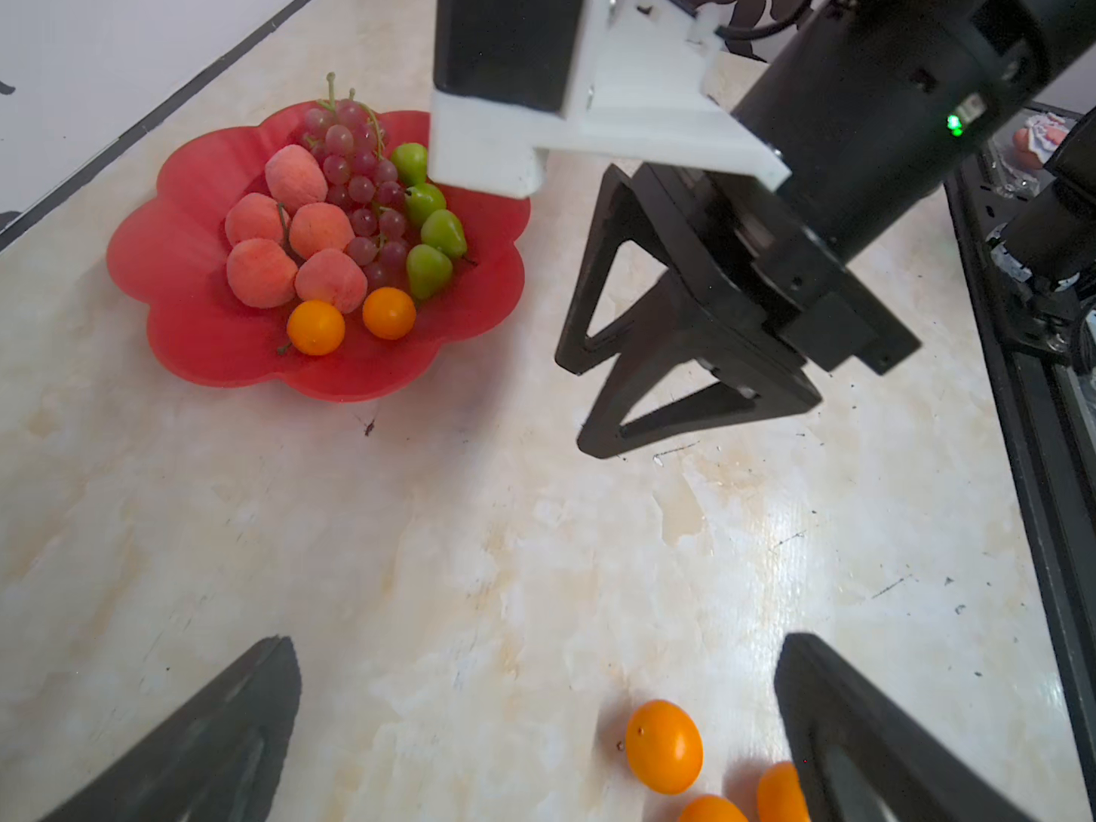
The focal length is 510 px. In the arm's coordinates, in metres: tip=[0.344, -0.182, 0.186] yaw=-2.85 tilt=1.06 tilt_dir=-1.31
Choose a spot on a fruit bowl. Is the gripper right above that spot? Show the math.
Fruit bowl: pixel (176, 262)
Where the gripper would land: (510, 711)
Error right in the picture ≈ -0.216 m
Error up in the picture ≈ 0.227 m
Picture right, in the arm's axes = (cos(yaw), sin(yaw)) = (cos(-2.85), sin(-2.85)) = (-0.958, -0.287)
Picture up, in the arm's axes = (-sin(yaw), cos(yaw)) = (0.287, -0.958)
Move = error right × picture right + error up × picture up = -0.216 × (-0.958, -0.287) + 0.227 × (0.287, -0.958) = (0.272, -0.155) m
New position = tip + move = (0.344, -0.182) + (0.272, -0.155) = (0.616, -0.337) m
Length of the move = √(0.272² + (-0.155)²) = 0.313 m
Lined up (within 0.02 m)? 0.313 ≥ 0.02, so no
